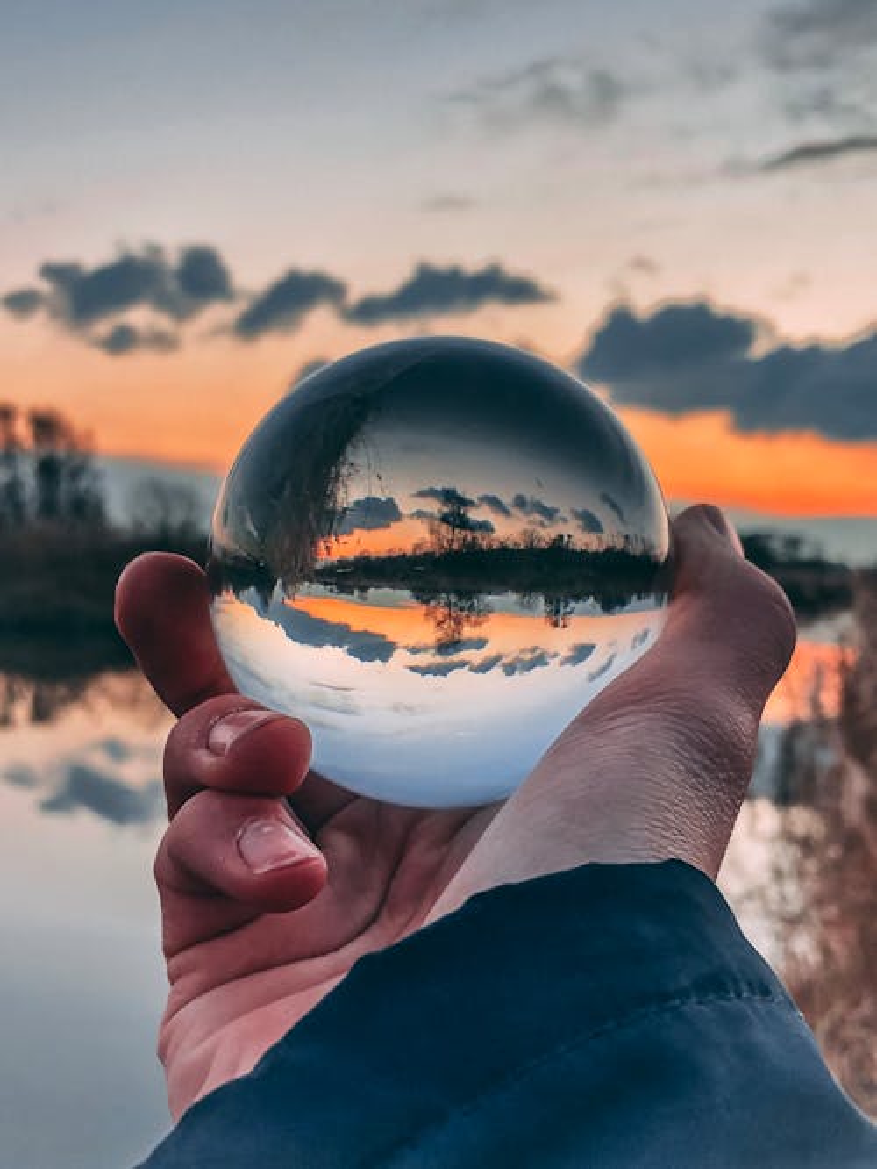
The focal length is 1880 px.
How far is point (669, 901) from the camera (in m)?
0.294
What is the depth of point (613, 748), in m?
0.343
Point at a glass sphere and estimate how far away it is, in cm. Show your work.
Pixel: (437, 566)
Opposite edges: (314, 766), (560, 369)
Size in pixels = sqrt((560 - 314)^2 + (766 - 369)^2) = 467 px
Real size ≈ 8.0 cm
Distance from the camera = focal length * real size / size in pixels = 1880 * 8.0 / 467 = 32.2 cm
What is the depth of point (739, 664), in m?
0.351
